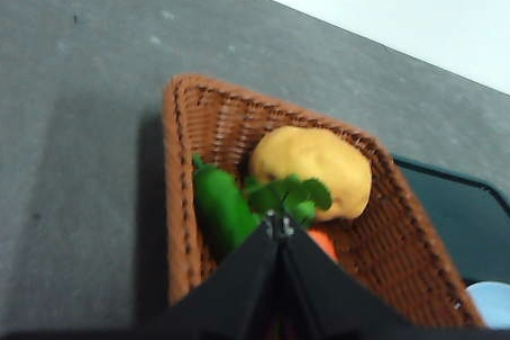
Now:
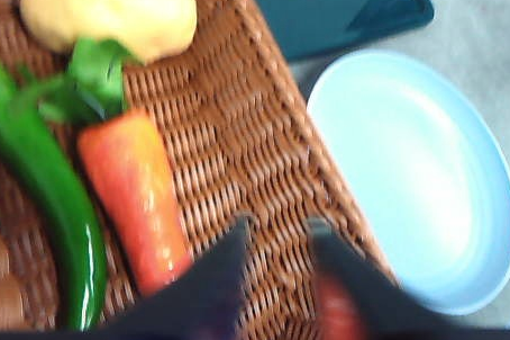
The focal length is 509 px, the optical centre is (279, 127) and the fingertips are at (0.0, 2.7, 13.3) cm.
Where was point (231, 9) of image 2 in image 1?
[397, 198]
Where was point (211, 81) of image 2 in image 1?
[371, 254]
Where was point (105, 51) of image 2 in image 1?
[306, 186]
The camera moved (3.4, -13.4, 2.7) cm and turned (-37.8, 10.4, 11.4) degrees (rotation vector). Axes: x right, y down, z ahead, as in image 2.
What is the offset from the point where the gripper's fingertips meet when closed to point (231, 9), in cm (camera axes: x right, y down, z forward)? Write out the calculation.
In image 1: (397, 198)
Lens distortion: small
Corrected for the turn = (397, 198) rotated by (37.8, -10.4, -11.4) degrees = (286, -181)
Parallax in y = -181 - 9 = -190 px
Pixels from centre = -181 - 127 = -308 px
Depth = (focal length × move down - pixels from centre × move ahead) / parallax = (509 × (-13.4) - (-308) × 2.7) / (-190) = (-6820.6 - (-831.6)) / (-190) = -5989 / (-190) = 31.5 cm
Right of the camera = (x - centre x) × depth / focal length = (231 - 279) × 31.5 / 509 = -3.0 cm
Down from the camera = (y - centre y) × depth / focal length = (9 - 127) × 31.5 / 509 = -7.3 cm
Offset = (right, down, depth) - fingertips = (-3.0, -7.3, 31.5) - (0.0, 2.7, 13.3) = (-3.0, -10.0, 18.2) cm
Would closing now pinch that exact spot? no
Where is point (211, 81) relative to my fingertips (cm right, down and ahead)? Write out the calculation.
In image 1: (371, 254)
Lens distortion: small
Corrected for the turn = (371, 254) rotated by (37.8, -10.4, -11.4) degrees = (266, -108)
Parallax in y = -108 - 81 = -189 px
Pixels from centre = -108 - 127 = -235 px
Depth = (focal length × move down - pixels from centre × move ahead) / parallax = (509 × (-13.4) - (-235) × 2.7) / (-189) = (-6820.6 - (-634.5)) / (-189) = -6186.1 / (-189) = 32.7 cm
Right of the camera = (x - centre x) × depth / focal length = (211 - 279) × 32.7 / 509 = -4.4 cm
Down from the camera = (y - centre y) × depth / focal length = (81 - 127) × 32.7 / 509 = -3.0 cm
Offset = (right, down, depth) - fingertips = (-4.4, -3.0, 32.7) - (0.0, 2.7, 13.3) = (-4.4, -5.7, 19.4) cm
Would closing now pinch that exact spot? no
